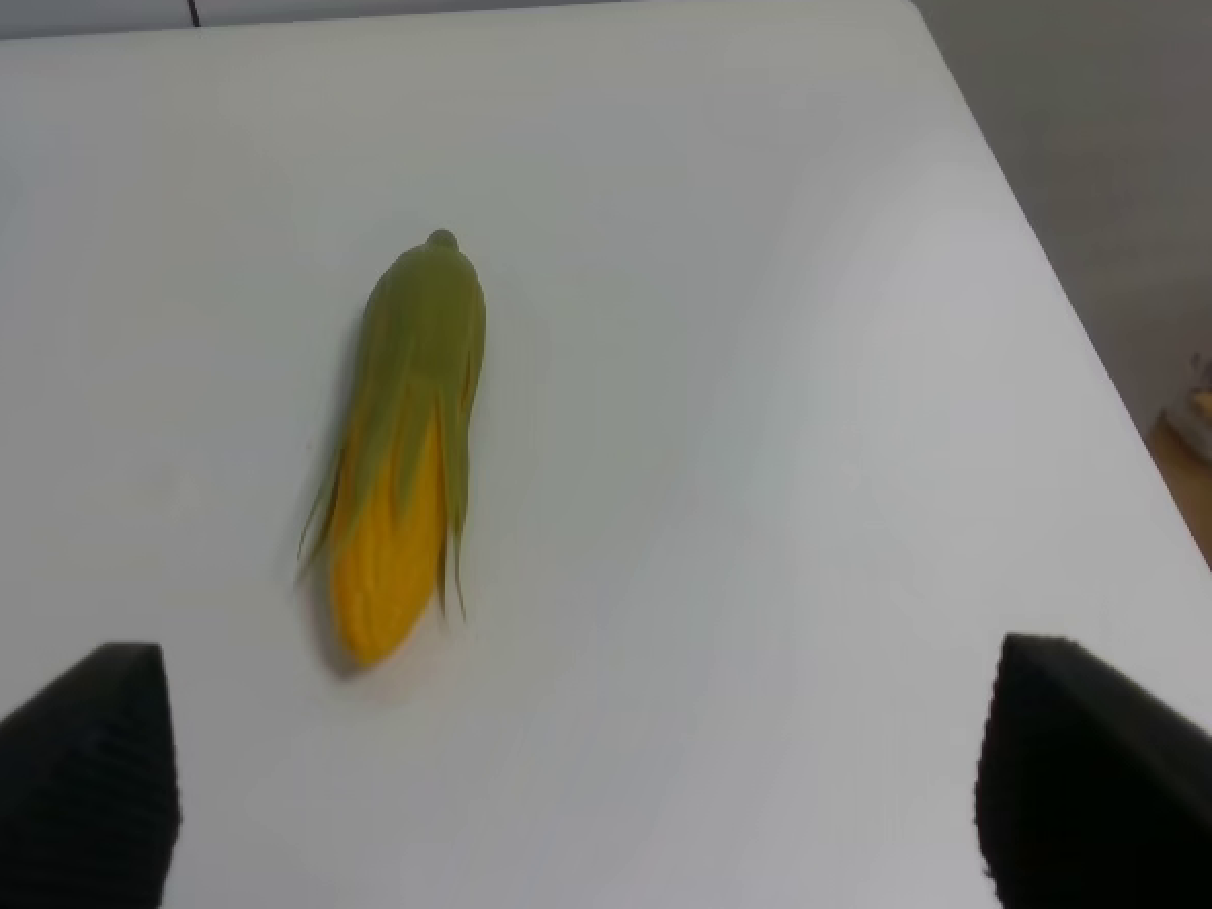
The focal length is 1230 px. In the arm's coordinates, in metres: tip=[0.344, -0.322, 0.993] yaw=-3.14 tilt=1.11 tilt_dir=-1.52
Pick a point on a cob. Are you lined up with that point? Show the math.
Cob: at (402, 448)
Going straight down, the gripper lands: below the image
Offset right in the image ≈ -0.076 m
Offset up in the image ≈ 0.220 m
Image right, in the arm's axes = (cos(yaw), sin(yaw)) = (cos(-3.14), sin(-3.14)) = (-1.000, -0.002)
Image up, in the arm's axes = (-sin(yaw), cos(yaw)) = (0.002, -1.000)
Move = offset right × image right + offset up × image up = -0.076 × (-1.000, -0.002) + 0.220 × (0.002, -1.000) = (0.076, -0.220) m
Goal = tip + move = (0.344, -0.322) + (0.076, -0.220) = (0.420, -0.542) m
Length of the move = √(0.076² + (-0.220)²) = 0.233 m
Lined up (within 0.02 m)? 0.233 ≥ 0.02, so no
